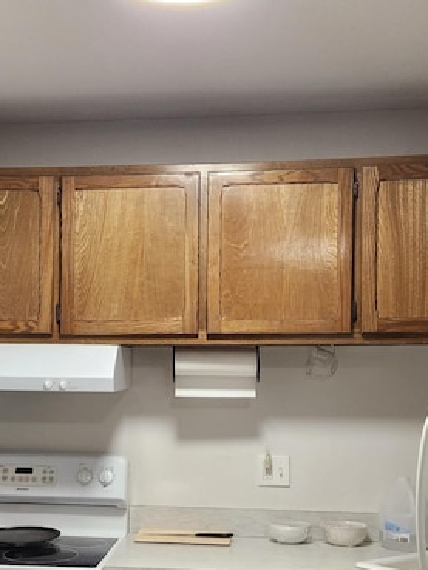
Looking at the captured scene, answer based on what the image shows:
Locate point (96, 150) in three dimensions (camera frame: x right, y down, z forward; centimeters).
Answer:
(-45, -51, 344)

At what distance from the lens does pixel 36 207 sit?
312cm

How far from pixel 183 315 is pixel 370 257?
2.14 ft

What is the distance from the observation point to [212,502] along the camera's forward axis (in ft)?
10.9

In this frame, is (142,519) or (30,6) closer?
(30,6)

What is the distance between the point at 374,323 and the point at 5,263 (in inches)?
50.8

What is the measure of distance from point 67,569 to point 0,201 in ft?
4.29

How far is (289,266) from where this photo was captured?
10.0ft

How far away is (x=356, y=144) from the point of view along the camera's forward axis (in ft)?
11.1

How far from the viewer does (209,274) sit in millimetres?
3073

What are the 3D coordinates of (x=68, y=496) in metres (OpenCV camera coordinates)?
(-0.55, 0.80, 3.23)

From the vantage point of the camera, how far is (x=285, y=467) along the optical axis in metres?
3.32

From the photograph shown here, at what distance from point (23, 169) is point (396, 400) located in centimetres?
159

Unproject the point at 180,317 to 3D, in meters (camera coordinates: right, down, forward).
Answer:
(-0.12, 0.12, 3.07)

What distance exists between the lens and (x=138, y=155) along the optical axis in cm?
342

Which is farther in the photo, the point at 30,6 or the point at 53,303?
the point at 53,303

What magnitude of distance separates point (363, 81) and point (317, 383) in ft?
3.53

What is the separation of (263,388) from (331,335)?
0.43 m

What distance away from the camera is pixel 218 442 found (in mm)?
3353

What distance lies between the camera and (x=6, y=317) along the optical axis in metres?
3.09

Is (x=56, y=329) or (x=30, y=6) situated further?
(x=56, y=329)
